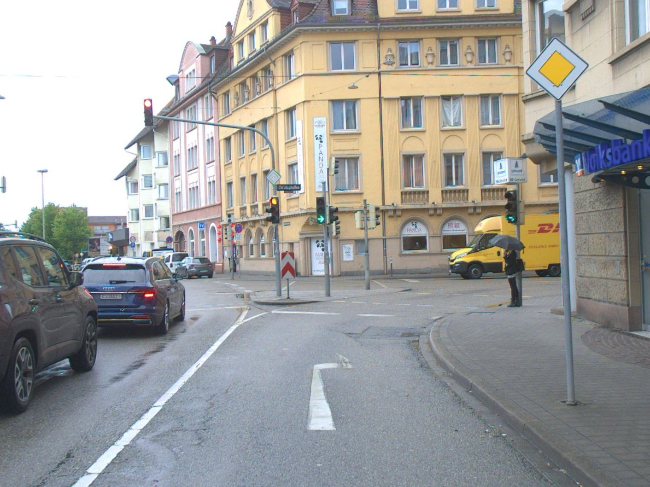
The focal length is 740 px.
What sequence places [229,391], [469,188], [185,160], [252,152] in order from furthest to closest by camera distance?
[185,160], [252,152], [469,188], [229,391]

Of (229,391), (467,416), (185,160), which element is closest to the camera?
(467,416)

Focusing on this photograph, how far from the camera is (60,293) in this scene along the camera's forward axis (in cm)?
833

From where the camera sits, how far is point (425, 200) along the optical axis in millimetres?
42878

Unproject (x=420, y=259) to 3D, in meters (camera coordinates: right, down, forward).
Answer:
(5.54, 0.90, 43.00)

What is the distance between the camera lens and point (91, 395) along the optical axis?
7.92 metres

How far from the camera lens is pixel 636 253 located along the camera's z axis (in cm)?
1226

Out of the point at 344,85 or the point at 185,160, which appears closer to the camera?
the point at 344,85

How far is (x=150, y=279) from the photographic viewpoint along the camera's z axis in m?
13.5

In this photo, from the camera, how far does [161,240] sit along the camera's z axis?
238 feet

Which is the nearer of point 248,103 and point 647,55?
point 647,55

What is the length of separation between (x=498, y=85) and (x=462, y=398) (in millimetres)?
37633

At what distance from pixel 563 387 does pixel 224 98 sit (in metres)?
51.3

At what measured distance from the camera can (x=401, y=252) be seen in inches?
1694

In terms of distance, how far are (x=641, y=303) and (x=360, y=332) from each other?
490cm

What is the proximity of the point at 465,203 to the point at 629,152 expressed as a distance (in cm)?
3371

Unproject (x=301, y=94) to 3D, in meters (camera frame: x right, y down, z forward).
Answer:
(-1.34, -8.31, 43.32)

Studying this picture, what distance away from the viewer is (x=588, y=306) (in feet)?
46.6

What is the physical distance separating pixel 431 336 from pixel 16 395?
7939 mm

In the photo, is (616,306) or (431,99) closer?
(616,306)

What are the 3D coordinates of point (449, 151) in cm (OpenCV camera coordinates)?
(716, -506, 4280)

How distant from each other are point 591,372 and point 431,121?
116 ft

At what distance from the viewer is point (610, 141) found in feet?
33.4
